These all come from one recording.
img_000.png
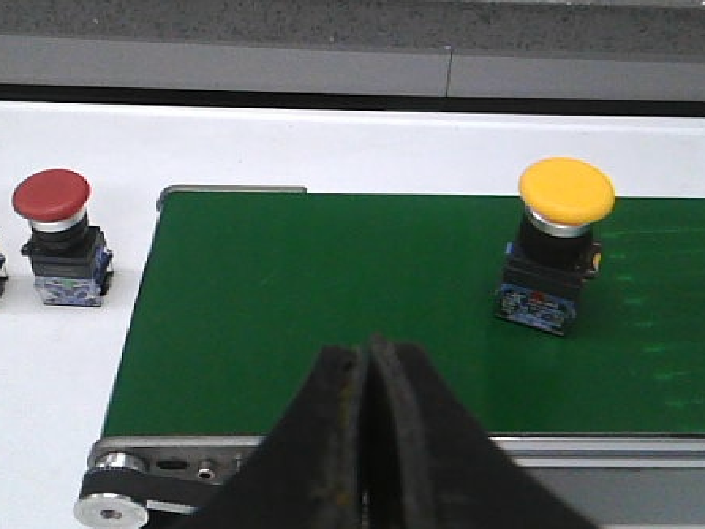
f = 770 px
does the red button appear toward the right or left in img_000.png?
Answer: Left.
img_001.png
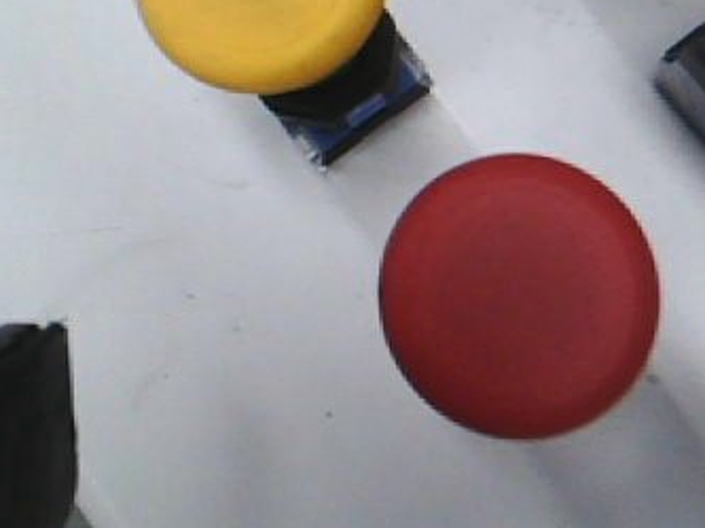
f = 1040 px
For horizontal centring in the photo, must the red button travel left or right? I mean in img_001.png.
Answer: Left.
